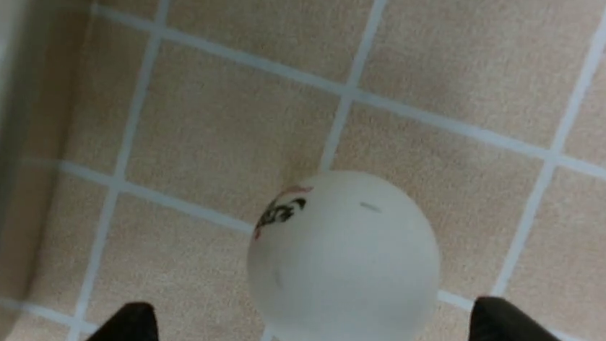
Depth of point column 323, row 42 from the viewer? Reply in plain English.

Approximately 15.0cm.

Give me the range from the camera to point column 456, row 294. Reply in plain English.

It's roughly 15.5cm from the lens.

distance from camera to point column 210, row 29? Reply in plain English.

That's 15.3cm.

